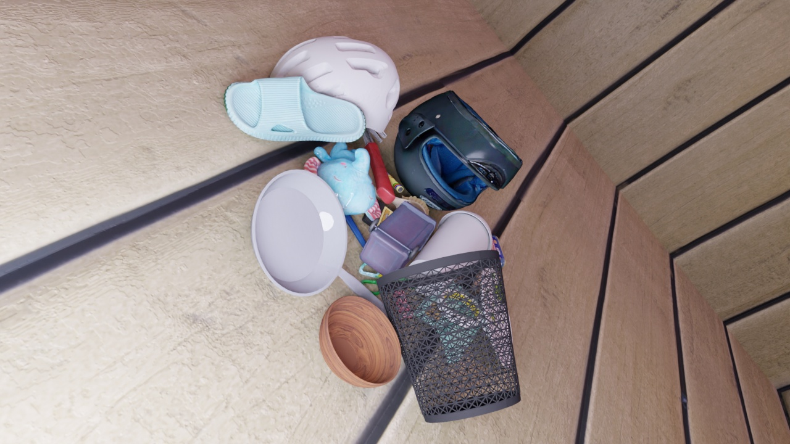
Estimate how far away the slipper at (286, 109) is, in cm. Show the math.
Edge pixels: (225, 108), (361, 111)
Actual span across the line of sight ≈ 25.4 cm
Span in pixels = √((361 − 225)² + (111 − 108)²) = 136 px
Focal length ≈ 570 px
Distance from the camera = focal length × actual span / span in pixels = 570 × 25.4 / 136 = 106.5 cm
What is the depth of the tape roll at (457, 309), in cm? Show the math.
Edge pixels: (438, 308), (479, 308)
Actual span across the line of sight ≈ 8.1 cm
Span in pixels = 479 − 438 = 41 px
Distance from the camera = focal length × actual span / span in pixels = 570 × 8.1 / 41 = 112.6 cm
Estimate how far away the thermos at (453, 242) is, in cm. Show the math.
Edge pixels: (409, 266), (497, 248)
Actual span across the line of sight ≈ 19.1 cm
Span in pixels = √((497 − 409)² + (266 − 248)²) = 90 px
Distance from the camera = focal length × actual span / span in pixels = 570 × 19.1 / 90 = 121.0 cm
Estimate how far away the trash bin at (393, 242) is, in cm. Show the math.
Edge pixels: (421, 211), (369, 267)
Actual span across the line of sight ≈ 14.5 cm
Span in pixels = √((421 − 369)² + (267 − 211)²) = 76 px
Distance from the camera = focal length × actual span / span in pixels = 570 × 14.5 / 76 = 108.8 cm
